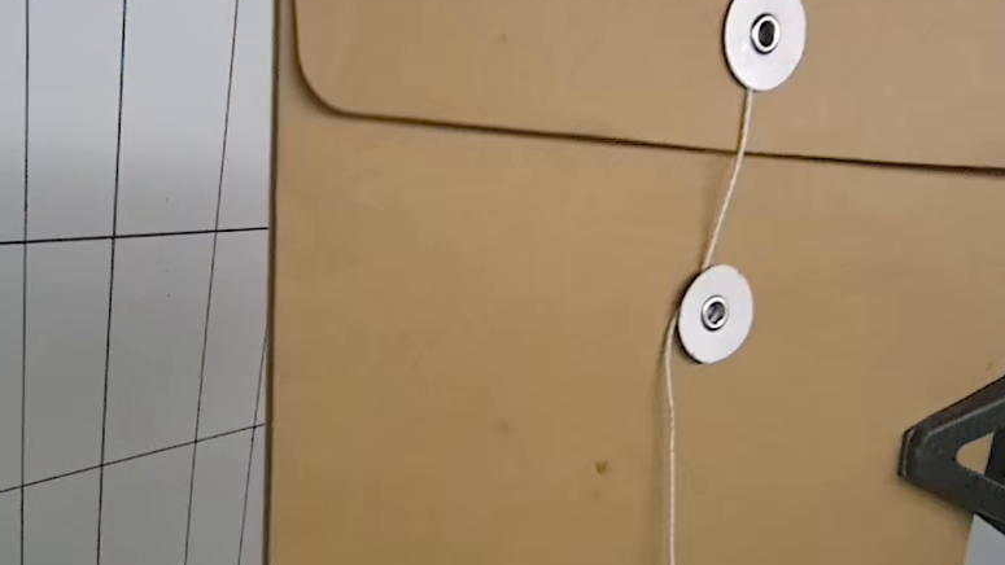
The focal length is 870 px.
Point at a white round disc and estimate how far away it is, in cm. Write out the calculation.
Pixel: (713, 323)
Edges: (715, 266), (715, 362)
Size in the image = 362 - 266 = 96 px
Real size ≈ 2.3 cm
Depth = focal length * real size / size in the image = 870 * 2.3 / 96 = 20.8 cm
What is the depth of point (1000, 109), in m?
0.238
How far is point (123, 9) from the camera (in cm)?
50.5
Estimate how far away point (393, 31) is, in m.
0.167
